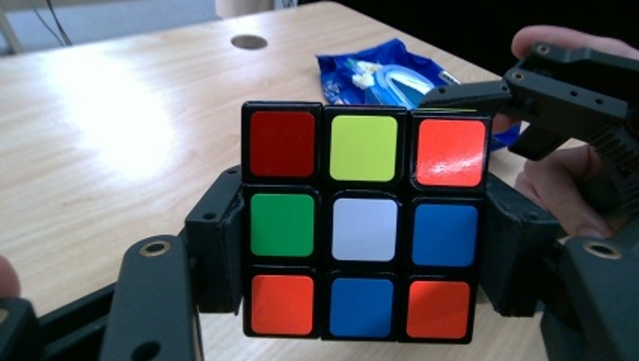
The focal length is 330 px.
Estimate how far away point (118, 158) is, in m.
0.26
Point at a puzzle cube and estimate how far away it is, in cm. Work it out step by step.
Position in the image: (363, 221)
Opposite edges: (357, 339), (366, 106)
Apparent size = sqrt((366 - 357)^2 + (339 - 106)^2) = 233 px
True size: about 6.0 cm
Depth = focal length * true size / apparent size = 330 * 6.0 / 233 = 8.5 cm
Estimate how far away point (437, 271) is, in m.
0.08
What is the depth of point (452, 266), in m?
0.08
